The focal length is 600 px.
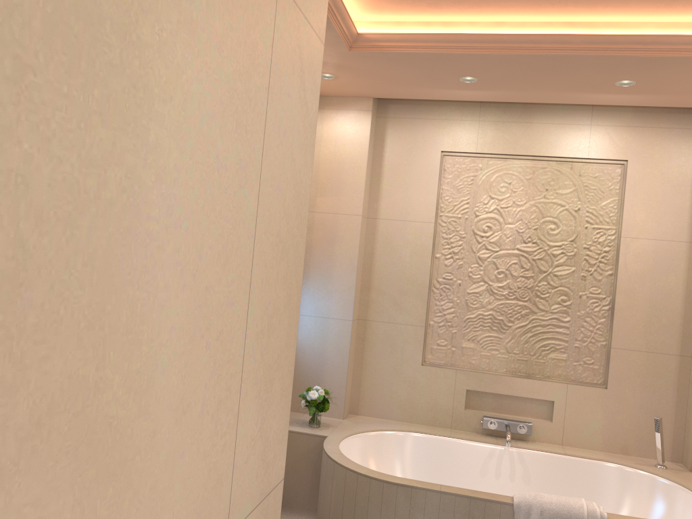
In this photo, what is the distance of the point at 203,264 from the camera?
21.9 inches

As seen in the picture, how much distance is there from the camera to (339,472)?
9.29ft

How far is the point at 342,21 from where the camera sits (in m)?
2.63

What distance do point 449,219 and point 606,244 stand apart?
915mm

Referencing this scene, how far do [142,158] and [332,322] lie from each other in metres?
3.25

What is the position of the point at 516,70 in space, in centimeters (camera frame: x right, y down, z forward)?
(83, -92, 293)

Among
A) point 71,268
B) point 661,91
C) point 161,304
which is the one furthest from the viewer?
point 661,91

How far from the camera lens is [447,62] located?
2910mm

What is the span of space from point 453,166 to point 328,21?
56.6 inches

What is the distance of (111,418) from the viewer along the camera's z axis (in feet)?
1.42

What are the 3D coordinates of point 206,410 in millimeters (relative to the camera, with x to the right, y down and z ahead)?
(-138, 149, 591)

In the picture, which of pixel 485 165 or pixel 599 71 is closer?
pixel 599 71

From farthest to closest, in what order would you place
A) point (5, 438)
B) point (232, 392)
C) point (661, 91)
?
point (661, 91) > point (232, 392) > point (5, 438)

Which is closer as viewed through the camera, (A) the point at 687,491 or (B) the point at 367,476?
(B) the point at 367,476

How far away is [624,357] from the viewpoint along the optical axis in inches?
135

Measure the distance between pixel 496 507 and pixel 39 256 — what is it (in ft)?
8.44

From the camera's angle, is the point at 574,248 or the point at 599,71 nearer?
the point at 599,71

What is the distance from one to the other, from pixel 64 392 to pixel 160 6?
285mm

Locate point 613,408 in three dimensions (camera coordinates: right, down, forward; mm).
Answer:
(1537, 855, 3437)

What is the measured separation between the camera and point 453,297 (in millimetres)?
3676

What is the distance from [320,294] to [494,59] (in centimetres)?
167

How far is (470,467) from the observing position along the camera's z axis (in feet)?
11.2

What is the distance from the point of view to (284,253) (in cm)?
78
